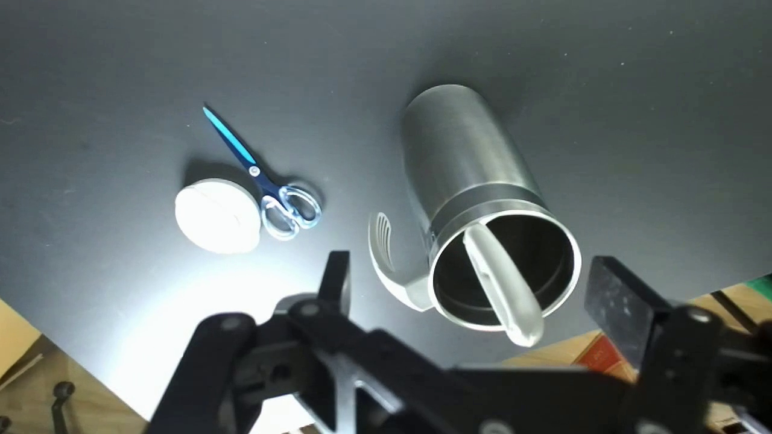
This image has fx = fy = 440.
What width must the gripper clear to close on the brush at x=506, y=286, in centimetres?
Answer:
1.8 cm
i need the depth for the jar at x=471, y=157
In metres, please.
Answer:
0.286 m
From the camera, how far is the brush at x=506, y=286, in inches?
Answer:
7.1 in
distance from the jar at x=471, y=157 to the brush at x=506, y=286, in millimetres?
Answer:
126 mm
